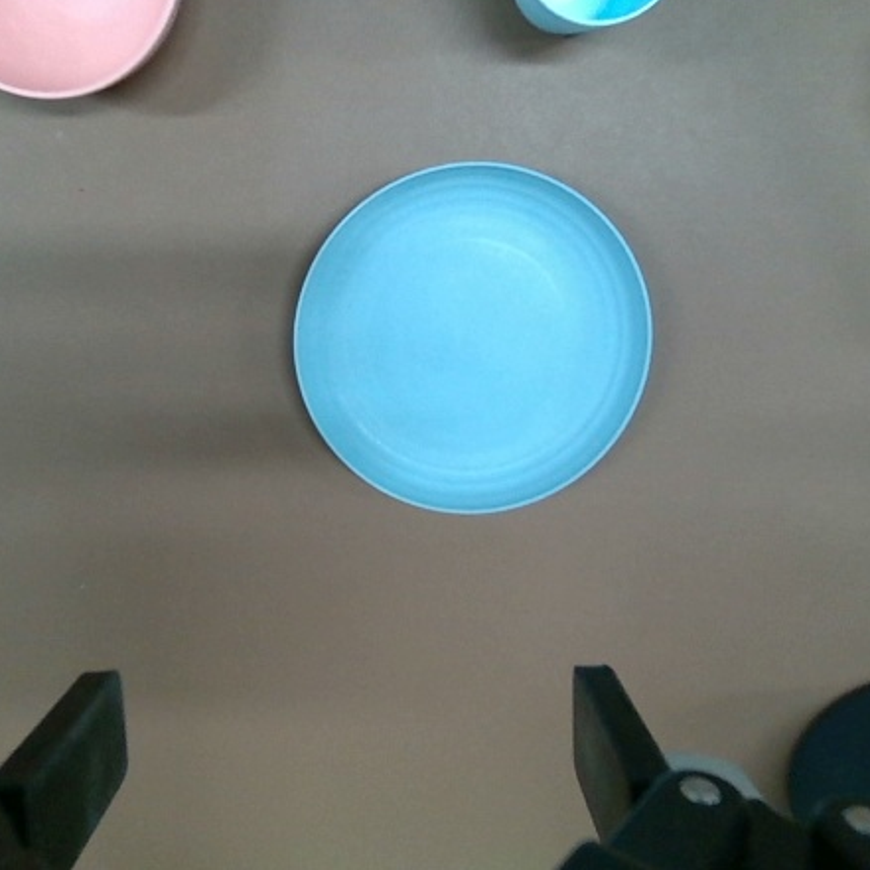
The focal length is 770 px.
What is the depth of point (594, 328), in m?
0.44
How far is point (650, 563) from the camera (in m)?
0.48
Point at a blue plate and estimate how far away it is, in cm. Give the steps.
Pixel: (472, 338)
Opposite edges: (346, 464), (598, 212)
Apparent size = √((598 − 346)² + (464 − 212)²) = 356 px
Real size ≈ 20.3 cm
Distance = focal length × real size / apparent size = 770 × 20.3 / 356 = 43.9 cm
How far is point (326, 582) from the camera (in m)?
0.49
